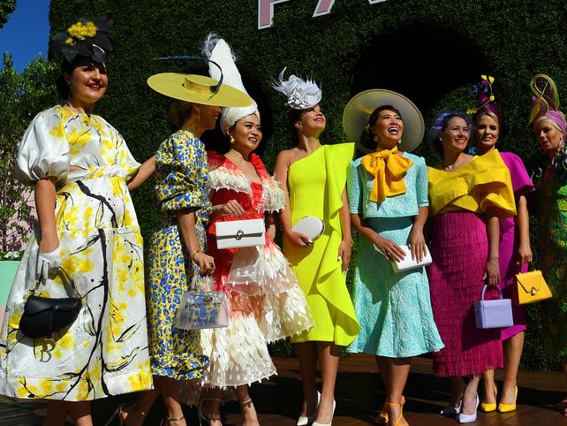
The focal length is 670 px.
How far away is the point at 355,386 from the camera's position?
478cm

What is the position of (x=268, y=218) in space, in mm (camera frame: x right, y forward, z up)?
(-82, 3664, -29)

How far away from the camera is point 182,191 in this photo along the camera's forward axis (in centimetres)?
296

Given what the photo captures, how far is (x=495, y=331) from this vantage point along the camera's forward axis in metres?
3.60

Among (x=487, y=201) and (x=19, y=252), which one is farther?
(x=19, y=252)

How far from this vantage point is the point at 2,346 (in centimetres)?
266

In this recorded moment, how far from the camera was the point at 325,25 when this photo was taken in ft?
21.1

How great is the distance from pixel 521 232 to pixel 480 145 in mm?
550

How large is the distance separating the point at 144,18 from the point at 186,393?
18.1ft

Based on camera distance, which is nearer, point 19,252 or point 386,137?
point 386,137

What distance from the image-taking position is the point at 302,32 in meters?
6.58

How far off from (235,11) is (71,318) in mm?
5163

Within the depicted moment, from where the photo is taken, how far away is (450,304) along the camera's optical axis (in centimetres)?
365

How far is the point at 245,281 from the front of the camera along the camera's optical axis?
3.24 metres

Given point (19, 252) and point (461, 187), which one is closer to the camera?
point (461, 187)

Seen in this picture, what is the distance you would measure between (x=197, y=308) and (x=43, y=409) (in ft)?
6.24

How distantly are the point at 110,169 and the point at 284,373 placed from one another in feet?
9.99

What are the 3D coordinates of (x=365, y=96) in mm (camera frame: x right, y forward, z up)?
(462, 3751, 656)

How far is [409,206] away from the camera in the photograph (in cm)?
348

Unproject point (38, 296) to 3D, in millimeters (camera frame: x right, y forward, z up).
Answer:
(-922, 2589, -311)

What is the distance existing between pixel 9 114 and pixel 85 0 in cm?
169

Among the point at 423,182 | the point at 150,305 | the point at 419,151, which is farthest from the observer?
the point at 419,151

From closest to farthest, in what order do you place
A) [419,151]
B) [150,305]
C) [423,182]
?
[150,305]
[423,182]
[419,151]
